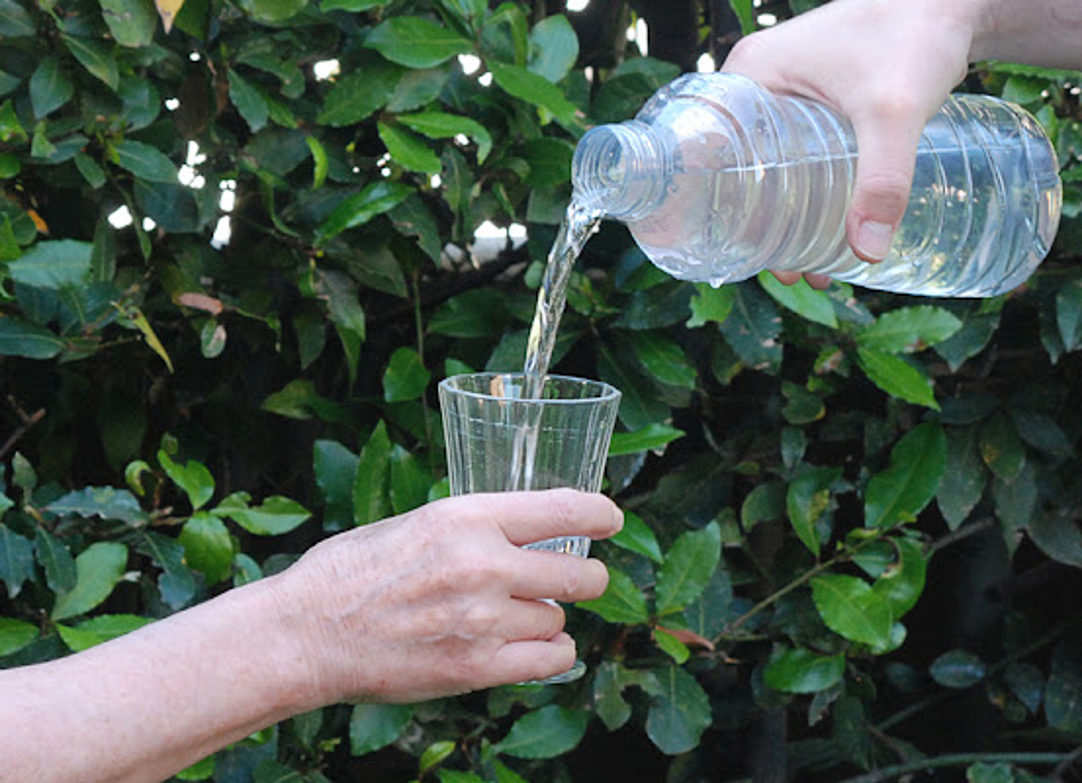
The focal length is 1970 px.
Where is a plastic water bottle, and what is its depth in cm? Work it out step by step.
Position in the image: (799, 186)
Endpoints: (576, 167), (1057, 210)
Apparent size = sqrt((1057 - 576)^2 + (210 - 167)^2) = 483 px
Actual size ≈ 22.3 cm
Distance = focal length * actual size / apparent size = 1970 * 22.3 / 483 = 91.0 cm
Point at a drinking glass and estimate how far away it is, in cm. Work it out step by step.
Position in the image: (527, 443)
Endpoints: (488, 372), (582, 674)
Apparent size = sqrt((582 - 488)^2 + (674 - 372)^2) = 316 px
Actual size ≈ 12.4 cm
Distance = focal length * actual size / apparent size = 1970 * 12.4 / 316 = 77.3 cm
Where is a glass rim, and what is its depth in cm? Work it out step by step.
Position in the image: (597, 384)
Endpoints: (439, 384), (619, 394)
Apparent size = sqrt((619 - 439)^2 + (394 - 384)^2) = 180 px
Actual size ≈ 7.3 cm
Distance = focal length * actual size / apparent size = 1970 * 7.3 / 180 = 79.9 cm
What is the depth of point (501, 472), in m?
0.780
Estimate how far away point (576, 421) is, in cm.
76.5
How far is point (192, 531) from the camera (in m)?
0.993
